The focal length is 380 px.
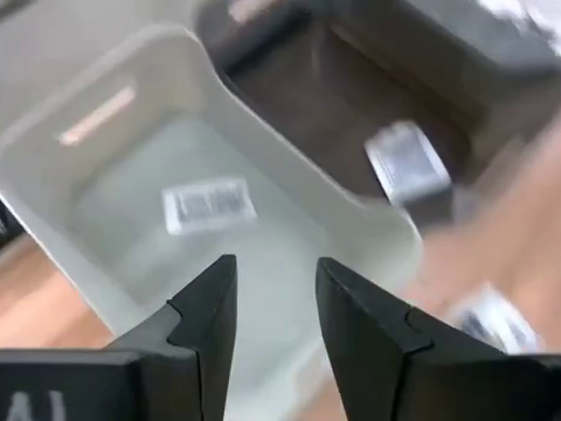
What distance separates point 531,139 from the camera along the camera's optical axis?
0.720ft

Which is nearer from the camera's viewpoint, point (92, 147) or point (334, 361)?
point (334, 361)

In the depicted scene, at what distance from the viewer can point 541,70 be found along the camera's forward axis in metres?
0.235

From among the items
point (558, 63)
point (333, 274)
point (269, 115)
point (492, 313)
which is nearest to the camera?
point (333, 274)

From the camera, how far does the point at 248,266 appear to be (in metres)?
0.250

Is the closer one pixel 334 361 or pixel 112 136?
pixel 334 361

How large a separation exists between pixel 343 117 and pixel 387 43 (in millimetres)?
67

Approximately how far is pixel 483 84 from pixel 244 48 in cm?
16.8

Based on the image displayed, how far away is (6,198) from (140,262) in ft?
0.300

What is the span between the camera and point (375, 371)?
72 millimetres

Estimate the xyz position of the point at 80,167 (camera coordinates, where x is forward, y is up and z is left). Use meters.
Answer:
(0.236, 0.028, 0.131)

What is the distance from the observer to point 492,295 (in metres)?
0.259

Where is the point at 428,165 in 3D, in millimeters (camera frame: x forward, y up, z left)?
(284, 33, -106)

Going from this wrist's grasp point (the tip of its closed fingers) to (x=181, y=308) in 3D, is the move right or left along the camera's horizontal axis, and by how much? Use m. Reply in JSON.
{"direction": "left", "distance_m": 0.020}

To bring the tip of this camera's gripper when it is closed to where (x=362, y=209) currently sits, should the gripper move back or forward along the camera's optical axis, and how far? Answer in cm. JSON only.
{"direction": "forward", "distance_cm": 9.8}

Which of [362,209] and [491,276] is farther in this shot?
[491,276]

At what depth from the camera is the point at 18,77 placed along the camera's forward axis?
4.151ft

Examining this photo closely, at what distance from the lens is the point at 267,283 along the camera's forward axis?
24.8cm

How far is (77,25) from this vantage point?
4.444ft

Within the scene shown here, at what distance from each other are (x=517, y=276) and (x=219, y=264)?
24.5 cm

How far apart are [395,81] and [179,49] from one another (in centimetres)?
17.5

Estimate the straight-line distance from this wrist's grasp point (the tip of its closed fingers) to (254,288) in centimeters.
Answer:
14.1

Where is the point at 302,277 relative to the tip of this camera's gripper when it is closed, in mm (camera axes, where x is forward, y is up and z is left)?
(142, -24, -13)

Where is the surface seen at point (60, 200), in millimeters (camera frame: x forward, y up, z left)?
(225, 6, 138)

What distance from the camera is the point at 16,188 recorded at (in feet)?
0.605

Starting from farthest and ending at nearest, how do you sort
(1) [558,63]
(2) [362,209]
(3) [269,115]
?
(3) [269,115], (1) [558,63], (2) [362,209]

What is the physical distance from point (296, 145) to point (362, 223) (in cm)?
9.3
